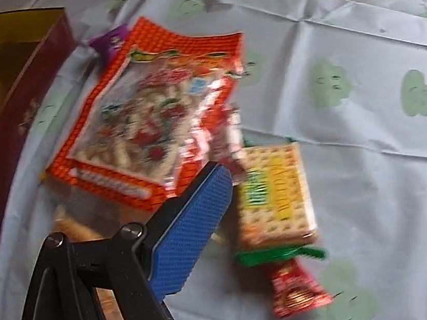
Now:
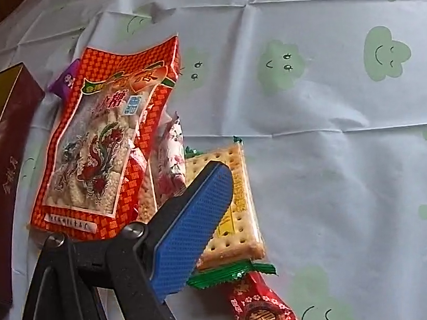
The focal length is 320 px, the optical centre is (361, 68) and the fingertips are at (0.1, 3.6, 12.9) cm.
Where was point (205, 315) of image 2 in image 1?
[239, 292]
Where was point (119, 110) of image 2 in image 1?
[181, 88]
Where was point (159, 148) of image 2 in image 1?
[214, 132]
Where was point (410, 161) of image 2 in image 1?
out of view
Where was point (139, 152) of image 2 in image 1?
[201, 131]
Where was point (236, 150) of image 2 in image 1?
[292, 149]
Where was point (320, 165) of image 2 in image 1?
[359, 176]
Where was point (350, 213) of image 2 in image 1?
[380, 219]
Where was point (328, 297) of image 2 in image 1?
[356, 286]
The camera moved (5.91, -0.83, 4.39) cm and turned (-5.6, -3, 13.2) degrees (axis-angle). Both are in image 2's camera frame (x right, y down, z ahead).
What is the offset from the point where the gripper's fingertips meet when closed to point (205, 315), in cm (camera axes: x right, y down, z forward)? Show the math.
Same point in image 1: (239, 292)
Lens distortion: too large to triangulate
Estimated depth ≈ 13.8 cm
Right of the camera ≈ -9.9 cm
Down from the camera ≈ 15.6 cm
From the fingertips = (right, down, depth) - fingertips = (-9.9, 15.6, 13.8) - (0.1, 3.6, 12.9) = (-10.0, 12.0, 0.9) cm
Between the fingers? no
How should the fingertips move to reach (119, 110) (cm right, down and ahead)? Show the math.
Same point in image 1: (181, 88)
Lens distortion: too large to triangulate
Estimated depth ≈ 19.3 cm
Right of the camera ≈ -18.7 cm
Down from the camera ≈ 3.3 cm
From the fingertips = (right, down, depth) - fingertips = (-18.7, 3.3, 19.3) - (0.1, 3.6, 12.9) = (-18.8, -0.3, 6.4) cm
Between the fingers? no
